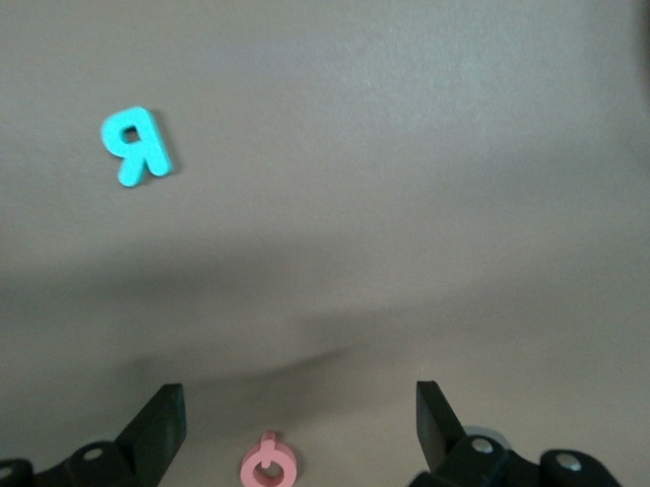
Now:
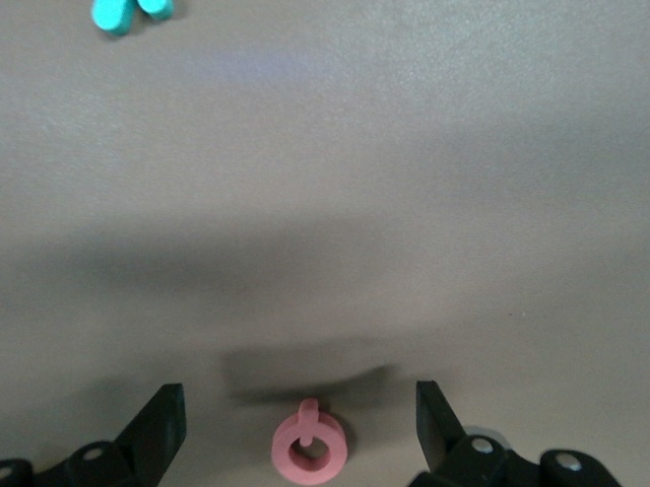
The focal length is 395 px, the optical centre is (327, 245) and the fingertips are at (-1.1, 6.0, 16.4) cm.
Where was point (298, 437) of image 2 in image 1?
[260, 461]
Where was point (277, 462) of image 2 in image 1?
[245, 480]
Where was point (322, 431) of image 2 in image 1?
[278, 457]
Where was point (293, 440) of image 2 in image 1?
[256, 463]
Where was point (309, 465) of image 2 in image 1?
[268, 482]
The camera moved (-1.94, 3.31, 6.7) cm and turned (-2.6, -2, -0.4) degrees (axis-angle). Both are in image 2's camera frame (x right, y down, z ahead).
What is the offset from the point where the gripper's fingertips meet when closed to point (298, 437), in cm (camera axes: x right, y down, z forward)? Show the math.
In image 1: (260, 461)
Lens distortion: small
Without the rotation = (260, 461) rotated by (2.6, 2, 0.4) degrees = (274, 437)
Parallax in x = 274 - 298 = -24 px
Pixels from centre = 274 - 327 = -53 px
Depth = (focal length * move right - pixels from centre * move ahead) / parallax = (395 * (-1.94) - (-53) * 6.7) / (-24) = (-766.3 - (-355.1)) / (-24) = -411.2 / (-24) = 17.1 cm
Right of the camera = (x - centre x) * depth / focal length = (298 - 327) * 17.1 / 395 = -1.3 cm
Down from the camera = (y - centre y) * depth / focal length = (437 - 245) * 17.1 / 395 = 8.3 cm
Offset = (right, down, depth) - fingertips = (-1.3, 8.3, 17.1) - (-1.1, 6.0, 16.4) = (-0.2, 2.3, 0.7) cm
Is that point where the fingertips would close? no
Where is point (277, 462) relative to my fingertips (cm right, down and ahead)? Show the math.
In image 1: (245, 480)
Lens distortion: small, but the parallax is too slight for a reliable depth
Depth by eye ≈ 16.7 cm
Right of the camera = (x - centre x) * depth / focal length = (277 - 327) * 16.7 / 395 = -2.1 cm
Down from the camera = (y - centre y) * depth / focal length = (462 - 245) * 16.7 / 395 = 9.2 cm
Offset = (right, down, depth) - fingertips = (-2.1, 9.2, 16.7) - (-1.1, 6.0, 16.4) = (-1.0, 3.2, 0.3) cm
Is that point where the fingertips would close? no
